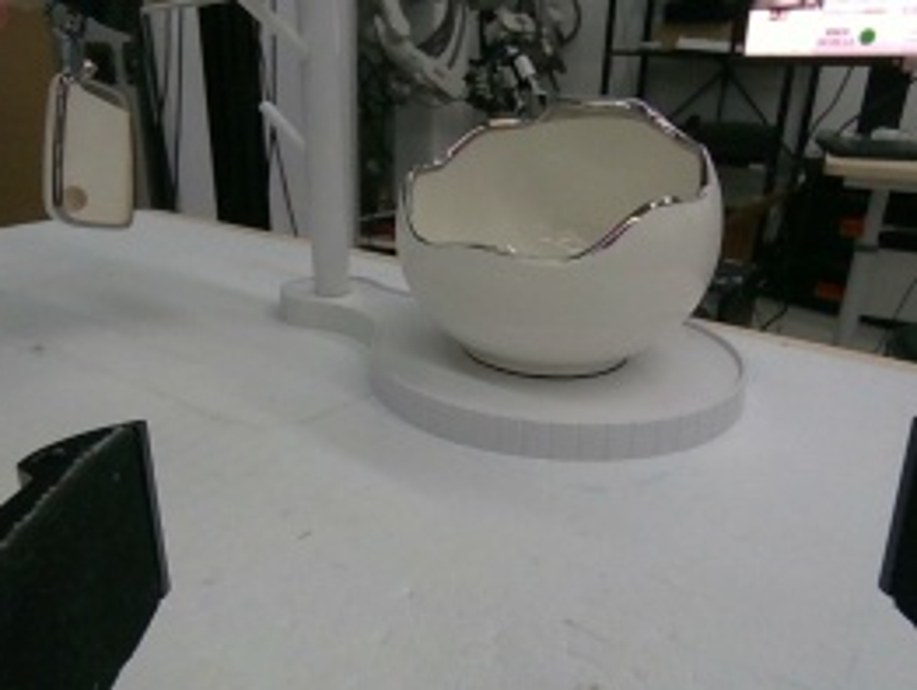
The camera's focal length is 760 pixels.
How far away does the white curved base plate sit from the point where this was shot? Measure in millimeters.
288 millimetres
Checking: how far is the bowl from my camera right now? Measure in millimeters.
362 millimetres
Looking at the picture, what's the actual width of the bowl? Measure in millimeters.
122 millimetres
